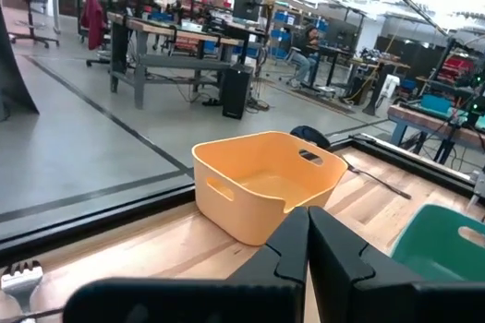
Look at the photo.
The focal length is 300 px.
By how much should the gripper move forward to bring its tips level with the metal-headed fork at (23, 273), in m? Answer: 0.098 meters
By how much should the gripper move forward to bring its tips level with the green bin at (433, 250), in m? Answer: 0.232 meters
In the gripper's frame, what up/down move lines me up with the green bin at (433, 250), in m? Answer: Down: 0.177 meters
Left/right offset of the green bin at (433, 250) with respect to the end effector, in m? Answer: Right: 0.185 meters
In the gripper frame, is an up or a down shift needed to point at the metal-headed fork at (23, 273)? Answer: Down
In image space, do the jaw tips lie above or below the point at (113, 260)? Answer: Above
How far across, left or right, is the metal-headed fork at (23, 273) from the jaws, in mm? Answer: Left: 219 millimeters
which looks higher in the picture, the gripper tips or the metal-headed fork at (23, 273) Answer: The gripper tips
